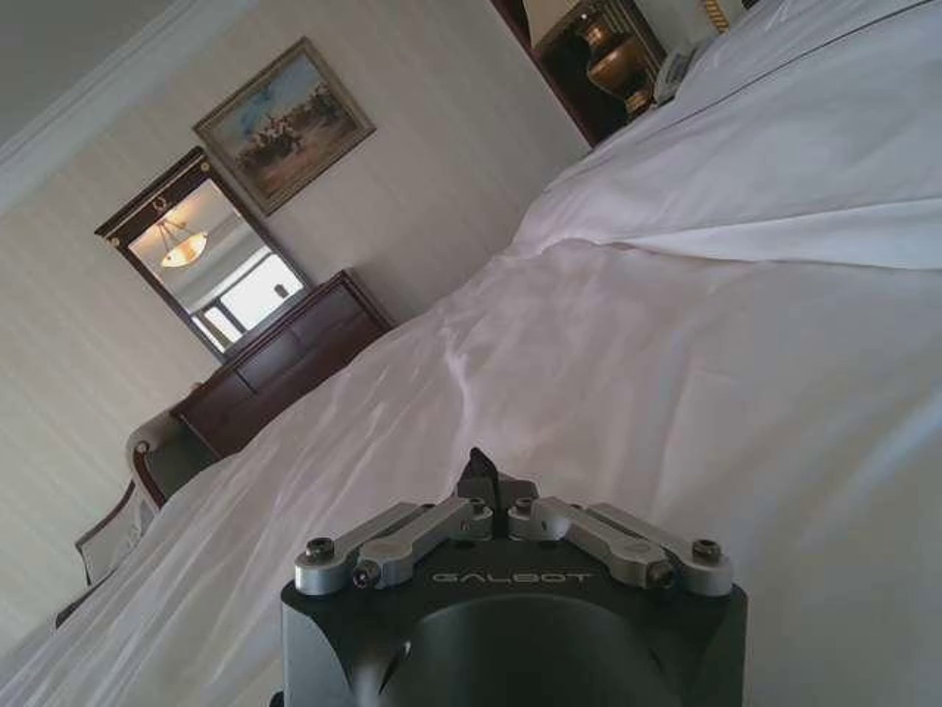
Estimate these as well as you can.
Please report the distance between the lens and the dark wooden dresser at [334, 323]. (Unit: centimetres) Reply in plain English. The range from the camera to the dark wooden dresser at [334, 323] is 288.6 centimetres.
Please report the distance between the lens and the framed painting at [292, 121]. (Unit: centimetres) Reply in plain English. The range from the camera to the framed painting at [292, 121] is 310.8 centimetres.
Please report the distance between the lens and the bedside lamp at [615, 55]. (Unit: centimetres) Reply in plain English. The range from the camera to the bedside lamp at [615, 55] is 202.5 centimetres.
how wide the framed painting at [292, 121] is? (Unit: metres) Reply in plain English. Edge to edge, the framed painting at [292, 121] spans 0.766 metres.
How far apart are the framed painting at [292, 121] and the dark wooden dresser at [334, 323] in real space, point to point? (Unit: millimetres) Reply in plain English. From the framed painting at [292, 121] to the dark wooden dresser at [334, 323] it is 1167 millimetres.
